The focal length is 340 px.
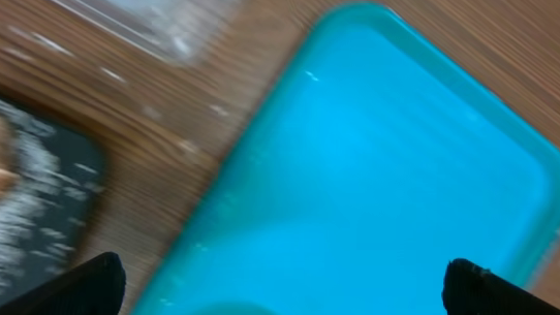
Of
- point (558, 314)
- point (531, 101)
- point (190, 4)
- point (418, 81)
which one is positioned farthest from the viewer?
point (531, 101)

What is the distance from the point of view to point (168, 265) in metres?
0.27

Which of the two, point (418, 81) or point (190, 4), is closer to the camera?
point (190, 4)

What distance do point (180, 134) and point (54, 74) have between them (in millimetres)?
96

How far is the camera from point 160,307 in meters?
0.27

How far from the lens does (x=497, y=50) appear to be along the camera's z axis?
31.1 cm

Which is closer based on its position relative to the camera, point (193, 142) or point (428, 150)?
point (193, 142)

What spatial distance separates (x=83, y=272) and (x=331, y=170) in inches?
8.92

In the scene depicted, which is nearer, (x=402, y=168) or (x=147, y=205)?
(x=147, y=205)

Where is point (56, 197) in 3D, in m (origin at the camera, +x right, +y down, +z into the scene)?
(-0.163, 0.029, 0.245)

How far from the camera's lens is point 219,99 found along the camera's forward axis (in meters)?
0.26

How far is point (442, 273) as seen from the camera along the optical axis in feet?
1.05

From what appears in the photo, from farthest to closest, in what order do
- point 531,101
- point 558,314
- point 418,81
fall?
point 531,101 → point 418,81 → point 558,314

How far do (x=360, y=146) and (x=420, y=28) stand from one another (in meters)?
0.12

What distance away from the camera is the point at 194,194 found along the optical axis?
0.27 m

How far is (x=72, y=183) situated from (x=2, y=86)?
81 mm

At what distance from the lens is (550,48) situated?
32.2 cm

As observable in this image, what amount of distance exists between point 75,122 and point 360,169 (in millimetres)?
227

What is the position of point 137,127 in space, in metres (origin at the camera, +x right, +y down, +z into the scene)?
(-0.107, -0.023, 0.254)

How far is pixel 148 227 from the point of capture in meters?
0.26

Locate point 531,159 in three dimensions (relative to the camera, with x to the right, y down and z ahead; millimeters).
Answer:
(249, 2, 326)

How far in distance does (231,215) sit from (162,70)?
125 millimetres

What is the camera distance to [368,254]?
0.30 metres
